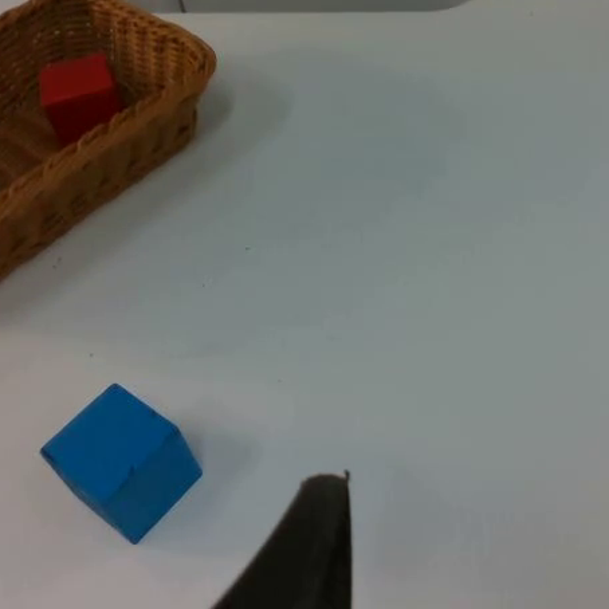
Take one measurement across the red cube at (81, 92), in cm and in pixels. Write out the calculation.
True span ≈ 5.2 cm
Endpoints: (44, 111), (113, 77)
Span in the image = sqrt((113 - 44)^2 + (111 - 77)^2) = 77 px
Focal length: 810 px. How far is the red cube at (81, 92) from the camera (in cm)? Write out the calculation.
Depth = focal length * true span / span in the image = 810 * 5.2 / 77 = 54.7 cm
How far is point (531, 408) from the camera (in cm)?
45.0
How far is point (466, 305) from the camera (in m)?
0.500
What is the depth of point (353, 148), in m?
0.604
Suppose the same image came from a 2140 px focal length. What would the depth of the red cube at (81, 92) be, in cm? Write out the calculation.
Depth = focal length * true span / span in the image = 2140 * 5.2 / 77 = 144.5 cm
